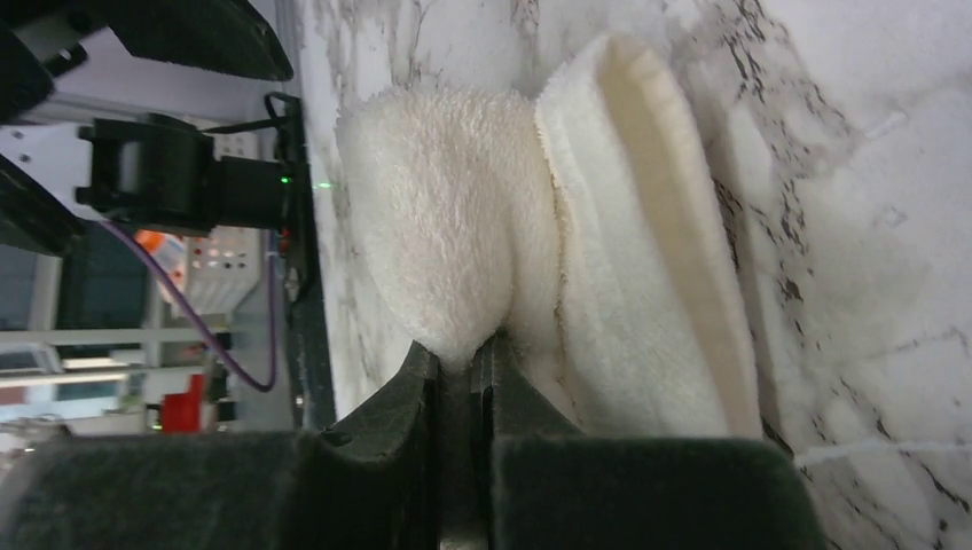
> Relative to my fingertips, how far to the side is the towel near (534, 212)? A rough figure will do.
Close to 0.02 metres to the right.
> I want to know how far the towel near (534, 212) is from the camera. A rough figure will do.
0.12 metres, roughly.
